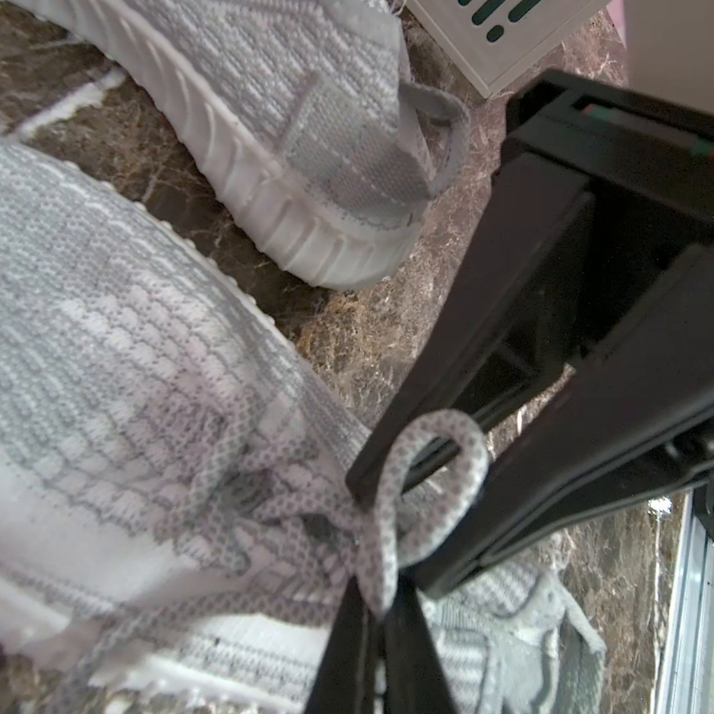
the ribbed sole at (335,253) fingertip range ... 9.8 cm
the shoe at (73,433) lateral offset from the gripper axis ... Left 6.4 cm
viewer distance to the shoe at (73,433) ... 9.2 cm
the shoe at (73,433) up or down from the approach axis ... Up
